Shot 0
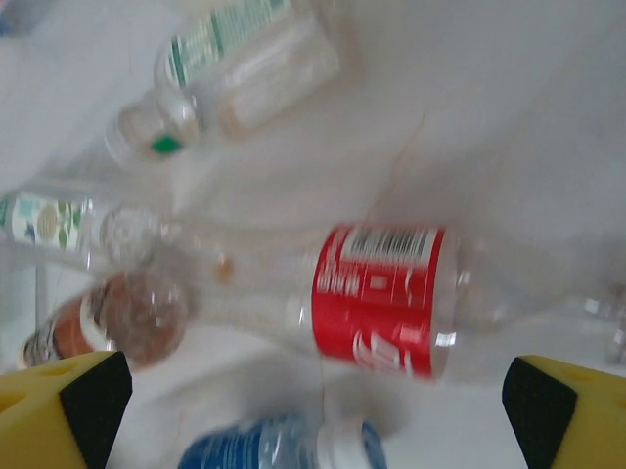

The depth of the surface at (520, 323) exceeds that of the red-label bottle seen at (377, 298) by 31mm.
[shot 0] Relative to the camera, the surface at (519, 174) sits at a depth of 172mm.
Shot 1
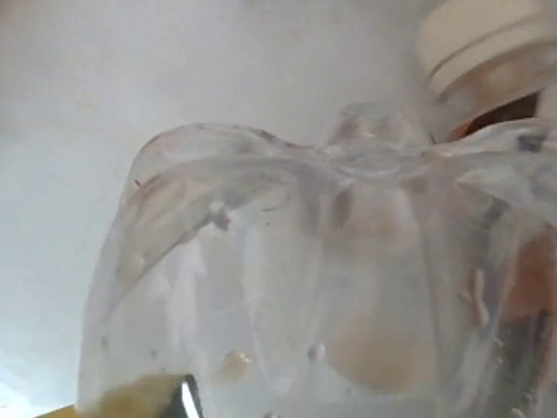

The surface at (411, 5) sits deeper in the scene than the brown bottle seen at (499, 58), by 32mm.
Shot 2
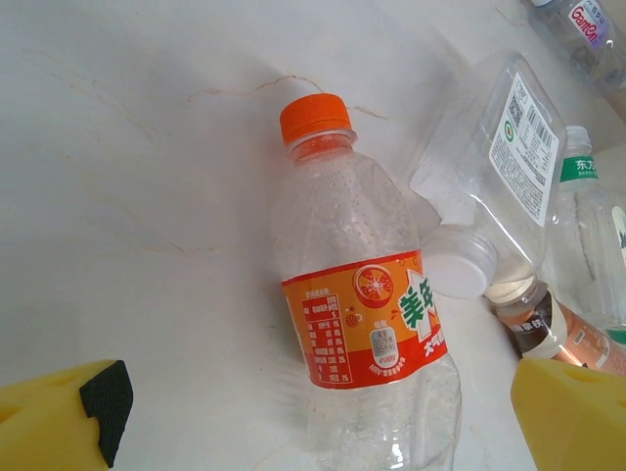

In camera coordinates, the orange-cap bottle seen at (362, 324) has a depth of 129mm.
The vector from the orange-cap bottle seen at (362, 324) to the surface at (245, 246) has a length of 63mm.
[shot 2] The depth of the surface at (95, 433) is 82mm.
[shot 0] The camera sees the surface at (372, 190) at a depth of 204mm.
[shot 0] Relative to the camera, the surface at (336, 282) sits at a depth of 144mm.
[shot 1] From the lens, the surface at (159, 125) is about 180mm away.
